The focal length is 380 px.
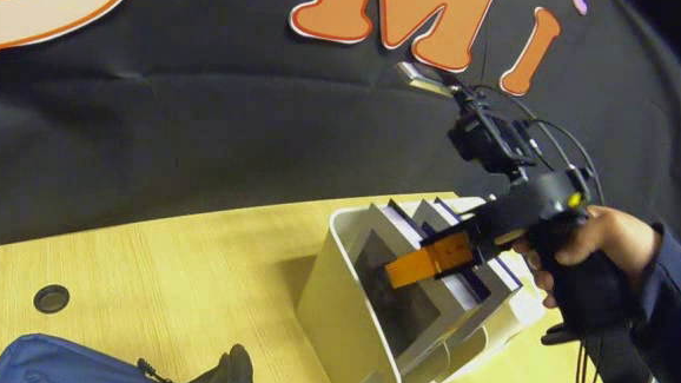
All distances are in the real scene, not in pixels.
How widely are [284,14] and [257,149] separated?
25.8cm

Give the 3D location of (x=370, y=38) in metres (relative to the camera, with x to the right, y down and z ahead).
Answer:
(0.064, -0.246, 0.501)

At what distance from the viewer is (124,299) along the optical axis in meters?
0.460

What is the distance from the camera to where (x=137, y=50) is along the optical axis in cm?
36.6

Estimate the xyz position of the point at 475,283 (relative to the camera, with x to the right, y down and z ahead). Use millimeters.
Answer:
(153, 98, 389)

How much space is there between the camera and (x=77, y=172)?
0.445m

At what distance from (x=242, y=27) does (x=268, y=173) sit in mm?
313

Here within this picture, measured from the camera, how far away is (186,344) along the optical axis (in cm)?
43.4

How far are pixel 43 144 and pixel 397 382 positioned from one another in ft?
1.766

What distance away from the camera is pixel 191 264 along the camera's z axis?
564 millimetres

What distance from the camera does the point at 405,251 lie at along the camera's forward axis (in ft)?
1.350

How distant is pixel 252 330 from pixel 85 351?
0.836ft

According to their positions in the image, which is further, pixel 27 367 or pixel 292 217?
pixel 292 217

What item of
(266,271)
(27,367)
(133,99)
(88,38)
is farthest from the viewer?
(266,271)

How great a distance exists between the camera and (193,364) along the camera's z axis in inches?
16.21

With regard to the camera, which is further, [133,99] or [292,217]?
[292,217]

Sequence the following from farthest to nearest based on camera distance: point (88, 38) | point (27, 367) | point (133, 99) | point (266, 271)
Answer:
point (266, 271)
point (133, 99)
point (88, 38)
point (27, 367)

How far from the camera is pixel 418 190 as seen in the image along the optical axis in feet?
3.072

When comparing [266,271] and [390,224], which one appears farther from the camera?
[266,271]

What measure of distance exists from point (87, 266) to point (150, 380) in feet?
1.002

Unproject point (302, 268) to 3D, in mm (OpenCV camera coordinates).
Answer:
(-65, 148, 636)

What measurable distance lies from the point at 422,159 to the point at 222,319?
56.5cm

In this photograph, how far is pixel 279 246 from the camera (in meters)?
0.663
